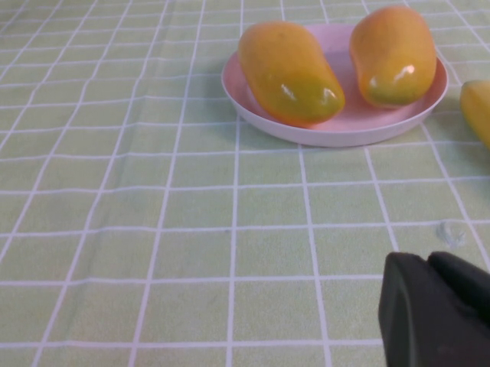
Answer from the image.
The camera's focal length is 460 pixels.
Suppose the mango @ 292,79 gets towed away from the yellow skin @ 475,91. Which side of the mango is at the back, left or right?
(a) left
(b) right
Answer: b
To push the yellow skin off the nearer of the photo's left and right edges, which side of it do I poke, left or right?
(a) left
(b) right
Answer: a
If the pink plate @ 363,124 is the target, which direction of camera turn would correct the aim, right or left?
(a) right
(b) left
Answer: a
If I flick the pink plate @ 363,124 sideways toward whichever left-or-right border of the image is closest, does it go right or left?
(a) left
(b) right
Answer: b
